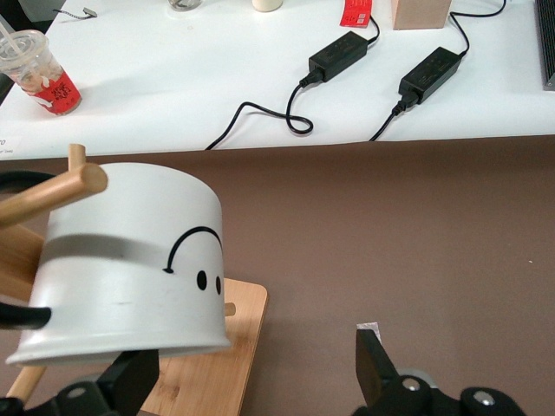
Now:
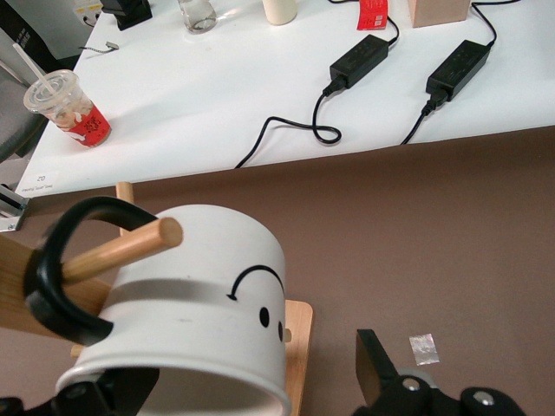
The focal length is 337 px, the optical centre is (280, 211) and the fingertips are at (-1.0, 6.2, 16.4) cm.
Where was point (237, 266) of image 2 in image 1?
[176, 227]
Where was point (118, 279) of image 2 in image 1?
[50, 231]
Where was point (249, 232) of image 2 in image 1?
[191, 192]
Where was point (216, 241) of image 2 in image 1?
[157, 200]
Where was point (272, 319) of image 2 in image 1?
[207, 280]
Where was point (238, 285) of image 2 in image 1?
[177, 249]
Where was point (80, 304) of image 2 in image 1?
[14, 258]
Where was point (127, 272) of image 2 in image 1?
[58, 224]
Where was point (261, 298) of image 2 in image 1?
[200, 262]
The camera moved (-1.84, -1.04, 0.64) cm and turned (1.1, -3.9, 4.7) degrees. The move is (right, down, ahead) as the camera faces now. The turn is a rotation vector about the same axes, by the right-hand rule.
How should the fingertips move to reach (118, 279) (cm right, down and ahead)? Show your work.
Match in image 1: (50, 231)
Lens distortion: small
With the camera's turn undone = (50, 231) rotated by (-1.1, 3.9, -4.7) degrees = (84, 254)
Disparity in x = 84 - 118 = -34 px
Pixels from centre = 84 - 280 = -196 px
Depth = (focal length × move right - pixels from centre × move ahead) / disparity = (337 × (-1.84) - (-196) × 0.64) / (-34) = (-620.08 - (-125.44)) / (-34) = -494.64 / (-34) = 14.5 cm
Right of the camera = (x - centre x) × depth / focal length = (118 - 280) × 14.5 / 337 = -7.0 cm
Down from the camera = (y - centre y) × depth / focal length = (279 - 211) × 14.5 / 337 = 2.9 cm
From the fingertips = (right, down, depth) - fingertips = (-7.0, 2.9, 14.5) - (-1.0, 6.2, 16.4) = (-6.0, -3.3, -1.9) cm
Between the fingers? no
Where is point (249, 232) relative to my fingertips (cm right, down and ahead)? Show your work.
Match in image 1: (191, 192)
Lens distortion: small
With the camera's turn undone = (191, 192) rotated by (-1.1, 3.9, -4.7) degrees = (214, 205)
Disparity in x = 214 - 249 = -35 px
Pixels from centre = 214 - 280 = -66 px
Depth = (focal length × move right - pixels from centre × move ahead) / disparity = (337 × (-1.84) - (-66) × 0.64) / (-35) = (-620.08 - (-42.24)) / (-35) = -577.84 / (-35) = 16.5 cm
Right of the camera = (x - centre x) × depth / focal length = (249 - 280) × 16.5 / 337 = -1.5 cm
Down from the camera = (y - centre y) × depth / focal length = (232 - 211) × 16.5 / 337 = 1.0 cm
From the fingertips = (right, down, depth) - fingertips = (-1.5, 1.0, 16.5) - (-1.0, 6.2, 16.4) = (-0.5, -5.2, 0.1) cm
Between the fingers? no
